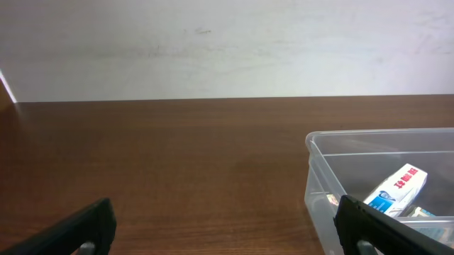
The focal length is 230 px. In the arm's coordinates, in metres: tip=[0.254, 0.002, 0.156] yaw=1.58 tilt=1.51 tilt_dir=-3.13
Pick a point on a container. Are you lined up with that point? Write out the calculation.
Container: pixel (357, 156)
Spot straight below the gripper: below the image
Offset right in the image ~ 0.165 m
Offset up in the image ~ 0.170 m
Image right, in the arm's axes = (cos(yaw), sin(yaw)) = (cos(1.58), sin(1.58)) = (-0.009, 1.000)
Image up, in the arm's axes = (-sin(yaw), cos(yaw)) = (-1.000, -0.009)
Move = offset right * image right + offset up * image up = 0.165 * (-0.009, 1.000) + 0.170 * (-1.000, -0.009) = (-0.171, 0.163) m
New position = tip + move = (0.254, 0.002) + (-0.171, 0.163) = (0.083, 0.165) m
Distance to move = sqrt((-0.171)**2 + 0.163**2) = 0.236 m
Lined up (within 0.02 m)? 0.236 >= 0.02, so no
